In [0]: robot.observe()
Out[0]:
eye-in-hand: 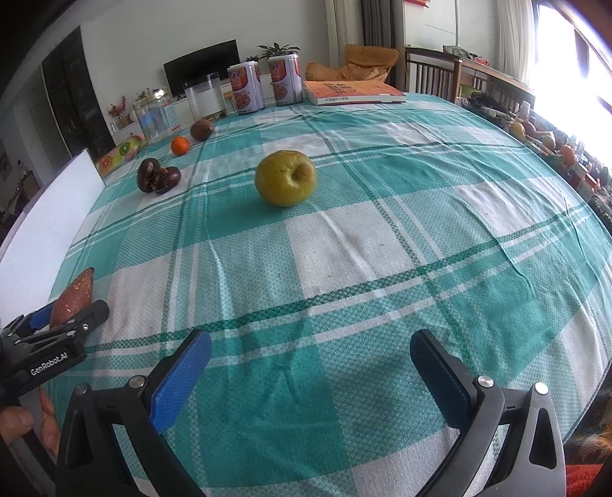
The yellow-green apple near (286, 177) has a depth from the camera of 16.7 centimeters.
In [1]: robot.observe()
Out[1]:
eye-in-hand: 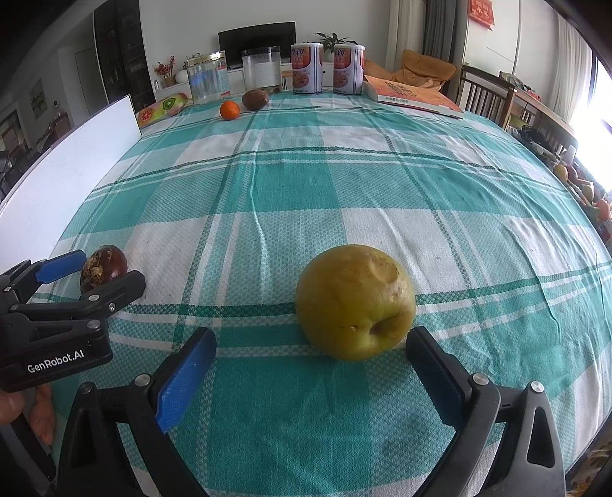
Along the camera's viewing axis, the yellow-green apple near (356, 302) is 7.9 centimeters out.
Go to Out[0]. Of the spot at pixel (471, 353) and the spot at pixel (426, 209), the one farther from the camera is the spot at pixel (426, 209).
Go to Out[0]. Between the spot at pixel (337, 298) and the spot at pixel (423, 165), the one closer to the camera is the spot at pixel (337, 298).
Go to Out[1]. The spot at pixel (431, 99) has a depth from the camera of 36.5 centimeters.
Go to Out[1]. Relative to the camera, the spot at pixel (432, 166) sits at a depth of 21.6 centimeters.
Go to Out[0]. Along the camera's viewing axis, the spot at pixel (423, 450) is 7.7 centimeters out.
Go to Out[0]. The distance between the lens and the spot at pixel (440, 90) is 137.3 centimeters.
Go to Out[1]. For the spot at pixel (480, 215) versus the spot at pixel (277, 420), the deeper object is the spot at pixel (480, 215).
